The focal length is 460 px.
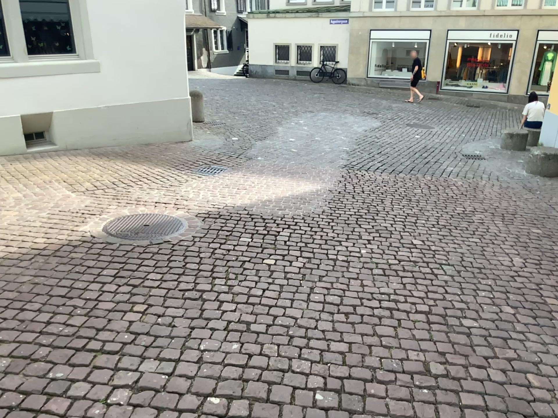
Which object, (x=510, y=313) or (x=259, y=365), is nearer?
(x=259, y=365)

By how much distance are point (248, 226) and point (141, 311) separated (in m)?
1.80

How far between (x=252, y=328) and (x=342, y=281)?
951 mm

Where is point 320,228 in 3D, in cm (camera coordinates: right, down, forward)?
(45, 19, 452)

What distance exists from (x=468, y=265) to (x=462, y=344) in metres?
1.32

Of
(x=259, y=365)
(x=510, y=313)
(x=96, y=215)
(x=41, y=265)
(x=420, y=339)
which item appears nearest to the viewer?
(x=259, y=365)

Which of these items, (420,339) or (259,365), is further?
(420,339)

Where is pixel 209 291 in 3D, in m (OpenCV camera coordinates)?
(-0.44, 0.55, 3.11)

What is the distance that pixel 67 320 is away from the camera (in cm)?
268

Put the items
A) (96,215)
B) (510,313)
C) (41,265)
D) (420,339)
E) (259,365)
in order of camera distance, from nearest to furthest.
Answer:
(259,365)
(420,339)
(510,313)
(41,265)
(96,215)

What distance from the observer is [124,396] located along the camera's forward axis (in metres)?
2.08

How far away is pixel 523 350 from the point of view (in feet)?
8.53

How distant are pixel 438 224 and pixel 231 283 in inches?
102

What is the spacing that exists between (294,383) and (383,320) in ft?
2.82

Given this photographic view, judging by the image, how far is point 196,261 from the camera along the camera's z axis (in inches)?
141

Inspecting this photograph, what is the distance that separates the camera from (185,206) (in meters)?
4.97

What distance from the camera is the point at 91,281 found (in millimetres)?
3170

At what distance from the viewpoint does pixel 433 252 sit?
13.3 ft

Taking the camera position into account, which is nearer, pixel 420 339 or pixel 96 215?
pixel 420 339

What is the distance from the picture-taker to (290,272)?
348 centimetres

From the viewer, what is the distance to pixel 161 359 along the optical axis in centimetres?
236

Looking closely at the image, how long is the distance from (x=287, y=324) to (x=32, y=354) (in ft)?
4.48

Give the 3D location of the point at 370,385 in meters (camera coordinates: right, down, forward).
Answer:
(0.46, 0.85, 2.22)
